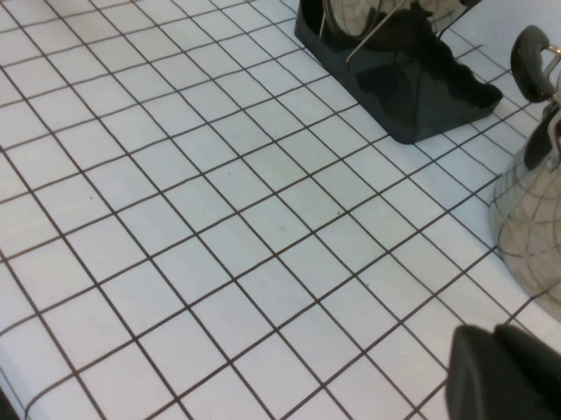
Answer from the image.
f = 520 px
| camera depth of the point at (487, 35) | 66.6 cm |
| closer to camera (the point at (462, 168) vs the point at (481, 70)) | the point at (462, 168) |
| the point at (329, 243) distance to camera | 42.7 cm |
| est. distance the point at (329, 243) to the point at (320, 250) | 1.1 cm |
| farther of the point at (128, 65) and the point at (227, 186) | the point at (128, 65) |
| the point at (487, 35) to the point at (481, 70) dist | 6.6 cm |
